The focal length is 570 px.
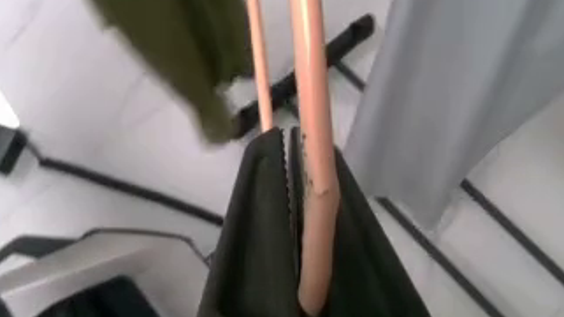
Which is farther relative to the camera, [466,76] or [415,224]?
[415,224]

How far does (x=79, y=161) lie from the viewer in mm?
1182

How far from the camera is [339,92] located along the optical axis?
1.25 m

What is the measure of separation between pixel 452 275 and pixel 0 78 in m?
1.05

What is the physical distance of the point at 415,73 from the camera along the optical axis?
1.941 ft

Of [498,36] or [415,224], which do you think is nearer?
[498,36]

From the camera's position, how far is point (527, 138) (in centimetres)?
120.7

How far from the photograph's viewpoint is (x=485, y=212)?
1145 millimetres

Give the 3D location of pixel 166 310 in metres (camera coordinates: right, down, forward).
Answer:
(-0.174, 0.227, 0.844)

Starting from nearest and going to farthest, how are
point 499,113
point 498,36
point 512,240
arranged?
point 498,36 → point 499,113 → point 512,240

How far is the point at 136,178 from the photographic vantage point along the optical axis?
3.838 feet

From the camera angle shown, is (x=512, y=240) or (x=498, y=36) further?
(x=512, y=240)

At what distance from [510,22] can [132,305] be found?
2.089 feet

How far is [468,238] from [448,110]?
0.57m

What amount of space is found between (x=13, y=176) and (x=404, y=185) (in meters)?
0.81

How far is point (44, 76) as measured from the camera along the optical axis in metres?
1.26

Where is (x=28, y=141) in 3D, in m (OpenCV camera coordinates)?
(-0.545, -0.037, 1.193)

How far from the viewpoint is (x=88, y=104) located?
123.3 cm

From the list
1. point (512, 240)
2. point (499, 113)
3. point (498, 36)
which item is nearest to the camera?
point (498, 36)

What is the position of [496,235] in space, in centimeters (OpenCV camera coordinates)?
(41.1, 14.7, 112.9)

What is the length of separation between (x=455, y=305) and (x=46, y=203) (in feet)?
2.71

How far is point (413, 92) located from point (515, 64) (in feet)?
0.34

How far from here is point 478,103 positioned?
0.60 metres
